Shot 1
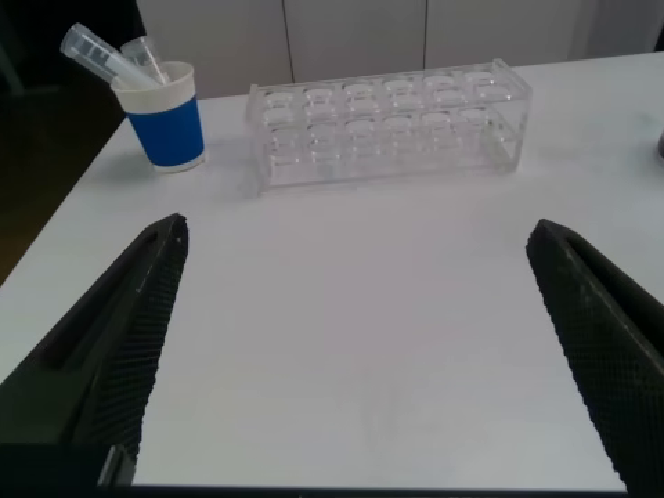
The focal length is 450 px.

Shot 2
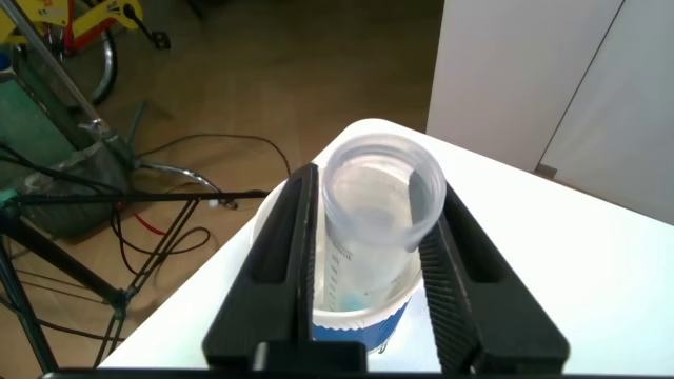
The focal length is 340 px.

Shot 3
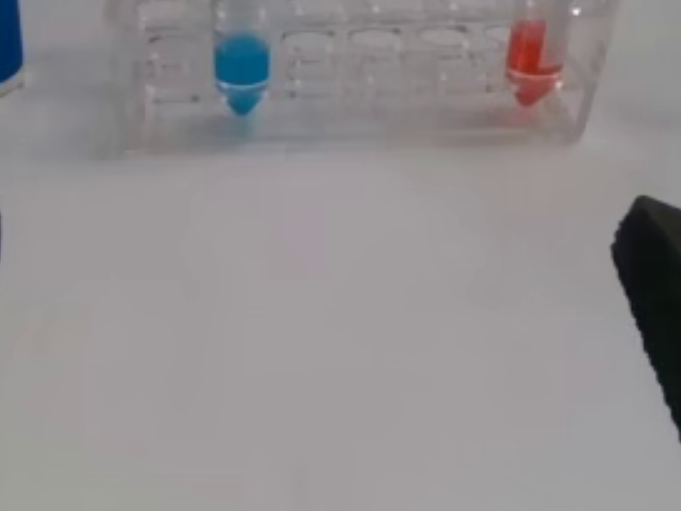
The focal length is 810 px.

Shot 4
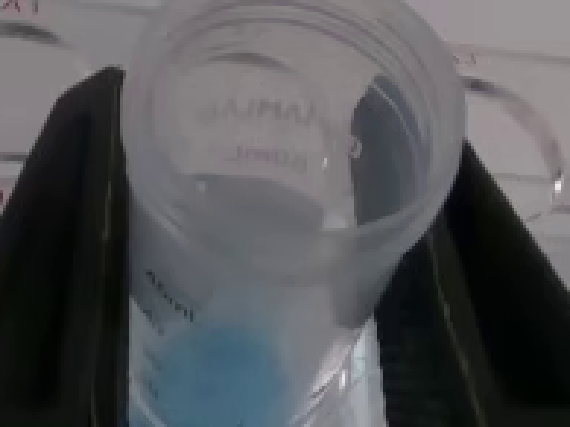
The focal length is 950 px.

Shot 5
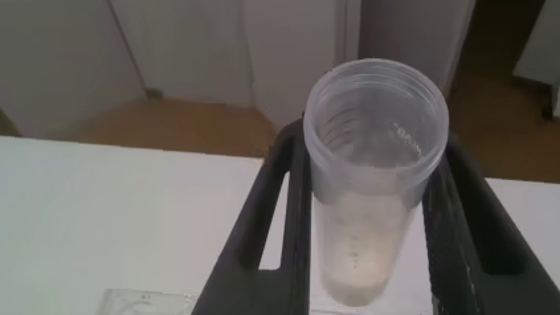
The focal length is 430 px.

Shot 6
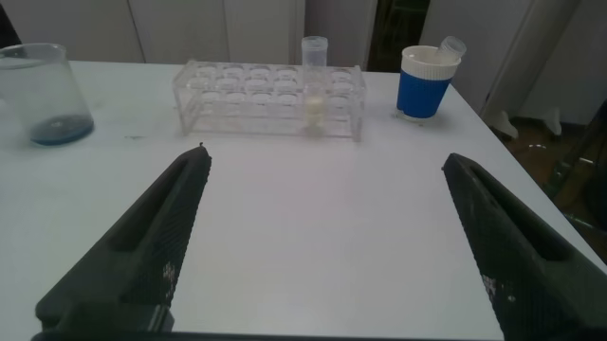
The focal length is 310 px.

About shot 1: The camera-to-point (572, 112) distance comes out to 48.9 cm.
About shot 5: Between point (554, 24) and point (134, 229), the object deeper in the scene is point (554, 24).
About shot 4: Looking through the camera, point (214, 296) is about 9.8 cm away.
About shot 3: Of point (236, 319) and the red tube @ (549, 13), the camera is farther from the red tube @ (549, 13).
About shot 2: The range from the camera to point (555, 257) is 22.3 cm.
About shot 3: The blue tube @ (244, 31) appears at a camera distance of 38.8 cm.
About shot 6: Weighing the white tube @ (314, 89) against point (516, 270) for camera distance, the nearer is point (516, 270).
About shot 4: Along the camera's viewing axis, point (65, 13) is 14.9 cm out.
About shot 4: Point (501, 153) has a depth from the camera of 15.8 cm.
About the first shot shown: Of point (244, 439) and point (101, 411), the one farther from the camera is point (244, 439).
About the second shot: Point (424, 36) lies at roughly 198.8 cm from the camera.
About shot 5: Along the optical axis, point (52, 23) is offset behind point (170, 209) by 85.9 cm.
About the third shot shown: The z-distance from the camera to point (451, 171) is 40.6 cm.
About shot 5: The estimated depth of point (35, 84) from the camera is 137.4 cm.
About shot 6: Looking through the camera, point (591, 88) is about 162.5 cm away.
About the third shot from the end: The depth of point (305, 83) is 10.7 cm.
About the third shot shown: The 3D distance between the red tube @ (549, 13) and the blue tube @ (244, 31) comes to 14.6 cm.
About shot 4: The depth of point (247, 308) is 10.0 cm.
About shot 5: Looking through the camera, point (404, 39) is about 108.5 cm away.
